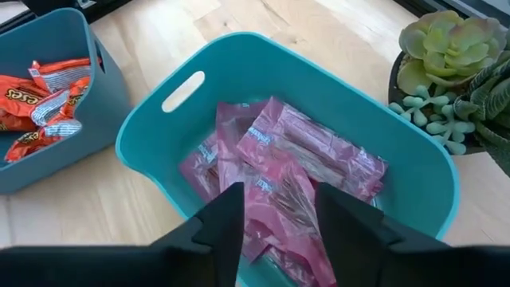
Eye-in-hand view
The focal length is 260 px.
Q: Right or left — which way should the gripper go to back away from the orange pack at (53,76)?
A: Right
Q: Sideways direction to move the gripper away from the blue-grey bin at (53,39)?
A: Right
